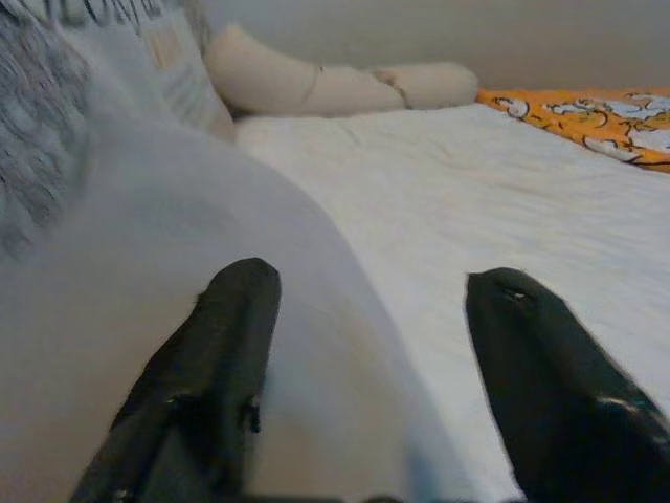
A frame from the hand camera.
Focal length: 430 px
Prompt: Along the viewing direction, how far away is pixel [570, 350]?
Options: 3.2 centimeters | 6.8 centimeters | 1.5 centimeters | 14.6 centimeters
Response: 6.8 centimeters

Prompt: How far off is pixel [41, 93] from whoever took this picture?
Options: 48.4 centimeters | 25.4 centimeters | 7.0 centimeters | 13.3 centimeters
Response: 25.4 centimeters

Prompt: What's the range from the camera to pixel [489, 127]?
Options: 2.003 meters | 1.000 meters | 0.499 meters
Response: 1.000 meters

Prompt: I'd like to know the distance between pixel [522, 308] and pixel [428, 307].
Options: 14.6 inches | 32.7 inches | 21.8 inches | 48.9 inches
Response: 14.6 inches

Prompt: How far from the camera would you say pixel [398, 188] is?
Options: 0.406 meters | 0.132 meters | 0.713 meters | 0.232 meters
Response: 0.713 meters

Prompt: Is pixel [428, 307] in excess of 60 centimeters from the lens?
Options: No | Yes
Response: No

